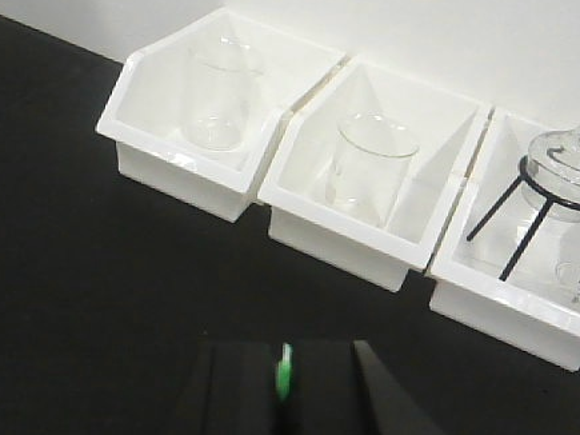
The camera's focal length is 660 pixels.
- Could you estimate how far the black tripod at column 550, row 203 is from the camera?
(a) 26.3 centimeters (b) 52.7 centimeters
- (b) 52.7 centimeters
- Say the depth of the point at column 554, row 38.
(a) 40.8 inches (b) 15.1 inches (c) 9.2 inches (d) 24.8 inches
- (d) 24.8 inches
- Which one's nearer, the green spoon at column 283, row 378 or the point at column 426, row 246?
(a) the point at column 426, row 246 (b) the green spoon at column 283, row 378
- (b) the green spoon at column 283, row 378
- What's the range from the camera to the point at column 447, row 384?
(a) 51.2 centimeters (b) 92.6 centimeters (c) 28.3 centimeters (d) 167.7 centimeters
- (a) 51.2 centimeters
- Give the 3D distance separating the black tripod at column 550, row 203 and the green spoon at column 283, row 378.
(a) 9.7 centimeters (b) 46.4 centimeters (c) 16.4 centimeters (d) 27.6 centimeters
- (b) 46.4 centimeters
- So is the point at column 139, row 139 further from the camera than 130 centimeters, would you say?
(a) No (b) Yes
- (a) No
